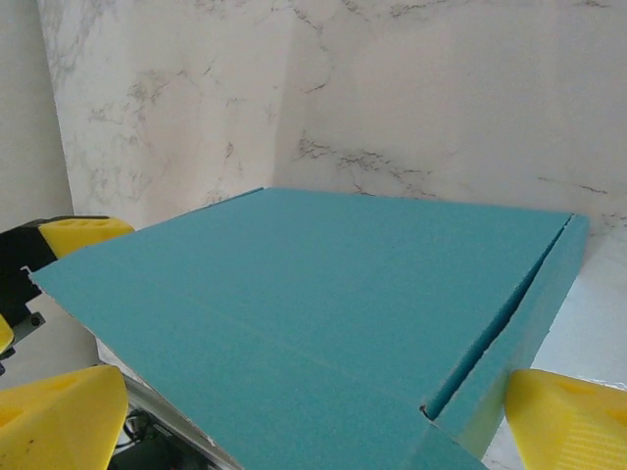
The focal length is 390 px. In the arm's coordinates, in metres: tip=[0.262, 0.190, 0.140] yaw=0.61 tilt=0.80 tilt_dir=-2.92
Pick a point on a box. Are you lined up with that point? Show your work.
Box: pixel (323, 305)
Where the gripper would land if lowered straight down: (315, 386)
Gap right in the image ≈ -0.016 m, ignoring height (the point only appears right of the landing spot because of the viewpoint)
Gap up in the image ≈ 0.012 m
Image right, in the arm's axes = (cos(yaw), sin(yaw)) = (cos(0.61), sin(0.61)) = (0.820, 0.573)
Image up, in the arm's axes = (-sin(yaw), cos(yaw)) = (-0.573, 0.820)
Move = gap right · image right + gap up · image up = -0.016 · (0.820, 0.573) + 0.012 · (-0.573, 0.820) = (-0.020, 0.001) m
Goal = tip + move = (0.262, 0.190) + (-0.020, 0.001) = (0.242, 0.191) m
Distance to move = √((-0.020)² + 0.001²) = 0.02002 m
Lined up (within 0.02 m)? 0.02002 ≥ 0.02, so no
